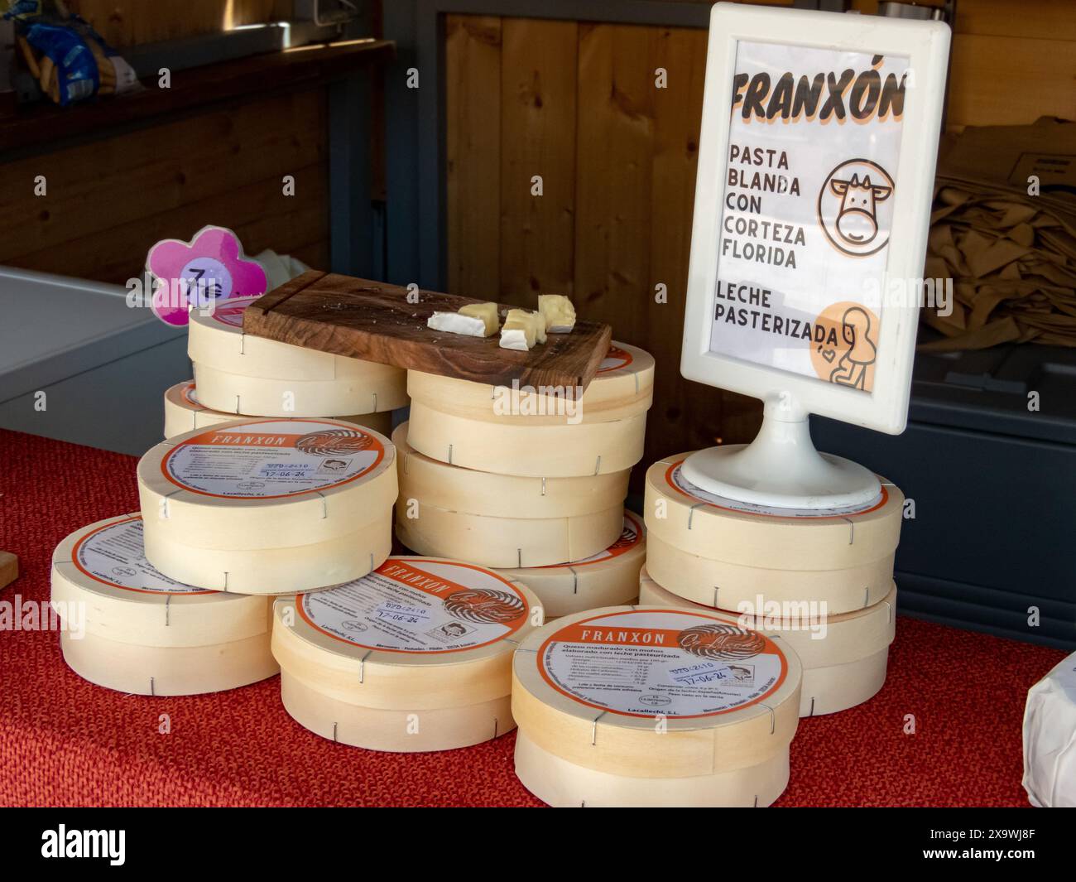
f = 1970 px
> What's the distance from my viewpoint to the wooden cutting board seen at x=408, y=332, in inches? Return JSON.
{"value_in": 40.7}
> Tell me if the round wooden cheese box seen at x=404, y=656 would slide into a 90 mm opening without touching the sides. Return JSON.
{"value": false}
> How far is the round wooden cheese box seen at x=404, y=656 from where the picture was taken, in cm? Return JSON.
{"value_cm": 91.8}
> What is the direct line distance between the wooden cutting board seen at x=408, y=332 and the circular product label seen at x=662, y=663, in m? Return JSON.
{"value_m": 0.241}
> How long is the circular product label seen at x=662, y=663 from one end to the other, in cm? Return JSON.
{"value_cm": 11.5}
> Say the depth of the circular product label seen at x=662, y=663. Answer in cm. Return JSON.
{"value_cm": 90.5}
